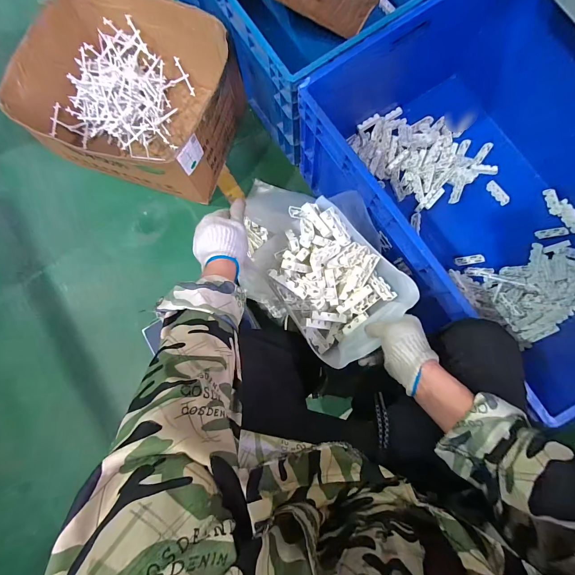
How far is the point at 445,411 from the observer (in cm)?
39.8

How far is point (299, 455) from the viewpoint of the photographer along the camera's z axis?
38.6 centimetres

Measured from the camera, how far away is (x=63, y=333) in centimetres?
101.7

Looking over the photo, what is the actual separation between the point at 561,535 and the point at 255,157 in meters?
1.037

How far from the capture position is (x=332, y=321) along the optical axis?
1.863ft

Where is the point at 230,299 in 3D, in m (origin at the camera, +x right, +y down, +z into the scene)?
(-0.079, 0.016, 0.407)

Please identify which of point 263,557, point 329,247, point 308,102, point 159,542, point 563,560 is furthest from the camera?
point 308,102

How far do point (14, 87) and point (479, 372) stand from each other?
4.211ft

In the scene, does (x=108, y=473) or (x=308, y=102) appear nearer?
(x=108, y=473)

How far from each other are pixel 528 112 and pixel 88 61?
133.5 cm

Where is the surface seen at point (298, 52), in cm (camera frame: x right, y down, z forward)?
(3.6, -81.2, 103.0)

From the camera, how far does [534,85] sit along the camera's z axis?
2.711 ft

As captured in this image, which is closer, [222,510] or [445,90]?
[222,510]

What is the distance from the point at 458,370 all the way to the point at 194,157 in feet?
2.496

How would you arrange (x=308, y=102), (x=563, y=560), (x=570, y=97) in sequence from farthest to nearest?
(x=570, y=97) > (x=308, y=102) > (x=563, y=560)

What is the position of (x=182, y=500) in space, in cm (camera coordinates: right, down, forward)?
(-7.5, 15.2, 20.8)

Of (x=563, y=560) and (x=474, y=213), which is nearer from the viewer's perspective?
(x=563, y=560)

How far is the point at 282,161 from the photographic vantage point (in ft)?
3.234

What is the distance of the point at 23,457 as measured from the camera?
95.8 centimetres

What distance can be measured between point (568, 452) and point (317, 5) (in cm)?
112.3

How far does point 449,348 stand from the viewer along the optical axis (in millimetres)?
489

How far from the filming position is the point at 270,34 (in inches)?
37.98

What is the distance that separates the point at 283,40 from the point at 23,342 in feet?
4.473
